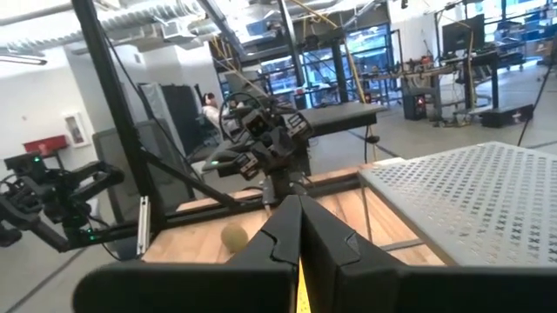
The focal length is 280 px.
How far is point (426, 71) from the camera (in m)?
4.496
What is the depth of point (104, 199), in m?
1.602
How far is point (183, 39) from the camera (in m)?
5.056
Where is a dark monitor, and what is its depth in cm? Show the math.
Location: (457, 36)
Edge pixels: (462, 21), (465, 49)
Apparent span = √((465 - 462)² + (49 - 21)²) = 28 px
Physical span ≈ 38.8 cm
Depth = focal length × physical span / apparent span = 280 × 38.8 / 28 = 388.0 cm
